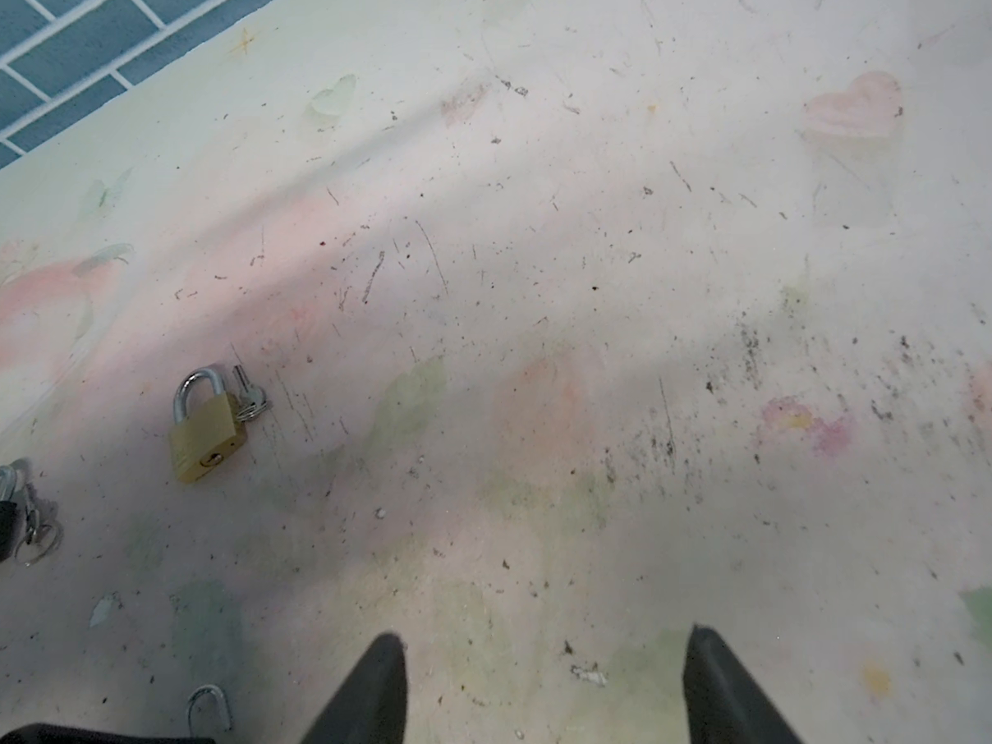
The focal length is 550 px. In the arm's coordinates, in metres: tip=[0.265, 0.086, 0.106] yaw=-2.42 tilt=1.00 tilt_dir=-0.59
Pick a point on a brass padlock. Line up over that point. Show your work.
Brass padlock: at (208, 434)
Where the gripper would land: (644, 657)
Offset right in the picture ≈ -0.196 m
Offset up in the picture ≈ 0.089 m
Picture right, in the arm's axes = (cos(yaw), sin(yaw)) = (cos(-2.42), sin(-2.42)) = (-0.751, -0.661)
Picture up, in the arm's axes = (-sin(yaw), cos(yaw)) = (0.661, -0.751)
Move = offset right × picture right + offset up × picture up = -0.196 × (-0.751, -0.661) + 0.089 × (0.661, -0.751) = (0.206, 0.063) m
Target = tip + move = (0.265, 0.086) + (0.206, 0.063) = (0.471, 0.149) m
Distance to move = √(0.206² + 0.063²) = 0.215 m
Already lined up (within 0.02 m)? 0.215 ≥ 0.02, so no
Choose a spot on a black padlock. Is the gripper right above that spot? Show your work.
Black padlock: at (0, 530)
Where the gripper would land: (644, 657)
Offset right in the picture ≈ -0.325 m
Offset up in the picture ≈ 0.056 m
Picture right, in the arm's axes = (cos(yaw), sin(yaw)) = (cos(-2.42), sin(-2.42)) = (-0.751, -0.661)
Picture up, in the arm's axes = (-sin(yaw), cos(yaw)) = (0.661, -0.751)
Move = offset right × picture right + offset up × picture up = -0.325 × (-0.751, -0.661) + 0.056 × (0.661, -0.751) = (0.281, 0.173) m
Target = tip + move = (0.265, 0.086) + (0.281, 0.173) = (0.546, 0.259) m
Distance to move = √(0.281² + 0.173²) = 0.330 m
Lined up (within 0.02 m)? 0.330 ≥ 0.02, so no
